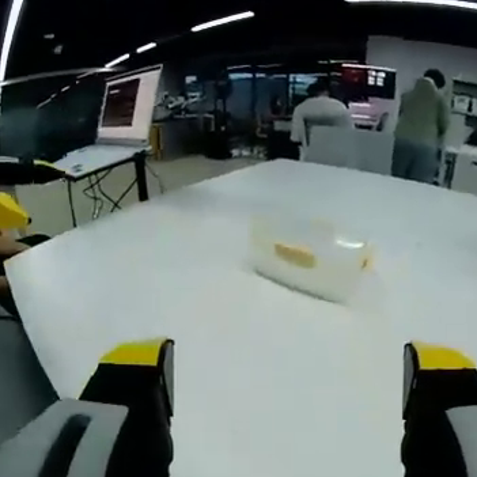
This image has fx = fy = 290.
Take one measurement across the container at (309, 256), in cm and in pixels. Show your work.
Actual size ≈ 17.4 cm
Edges: (252, 234), (363, 274)
Size in the image = √((363 - 252)² + (274 - 234)²) = 118 px
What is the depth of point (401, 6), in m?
3.81
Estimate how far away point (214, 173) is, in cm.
429.8
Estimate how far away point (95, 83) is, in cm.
440.2
